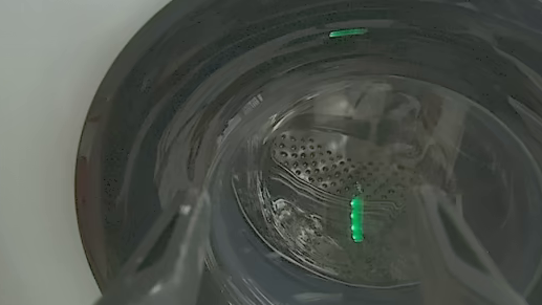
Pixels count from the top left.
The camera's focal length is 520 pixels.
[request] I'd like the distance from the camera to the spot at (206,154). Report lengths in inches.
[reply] 17.6 in from the camera.
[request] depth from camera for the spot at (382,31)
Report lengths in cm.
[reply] Looks like 34.9 cm.
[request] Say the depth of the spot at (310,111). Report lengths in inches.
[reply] It's 17.4 in away.
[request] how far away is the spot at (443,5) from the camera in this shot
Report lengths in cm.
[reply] The camera is 32.3 cm from the spot at (443,5).
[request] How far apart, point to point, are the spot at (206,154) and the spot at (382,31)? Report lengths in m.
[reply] Around 0.185 m.
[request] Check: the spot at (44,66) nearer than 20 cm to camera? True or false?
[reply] false
